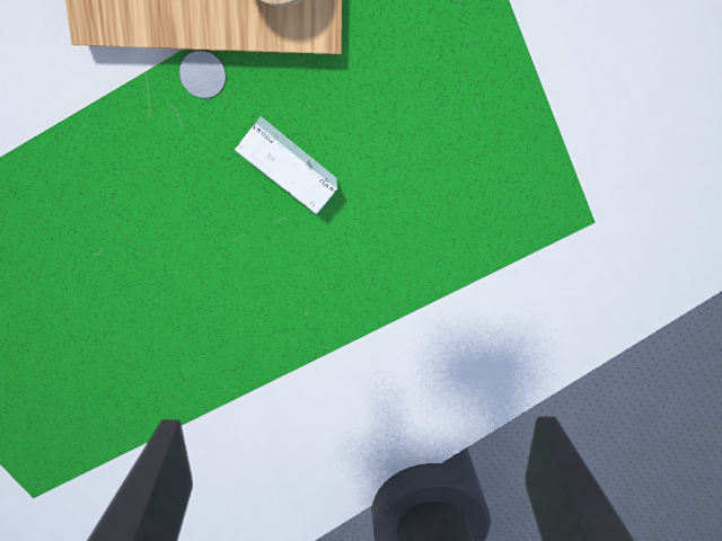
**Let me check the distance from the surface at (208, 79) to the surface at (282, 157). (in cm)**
Around 6.4 cm.

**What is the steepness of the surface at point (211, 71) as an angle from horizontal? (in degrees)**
Around 0 deg.

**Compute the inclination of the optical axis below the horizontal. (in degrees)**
Around 68 deg.

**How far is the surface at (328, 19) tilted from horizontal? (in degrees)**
Around 0 deg.

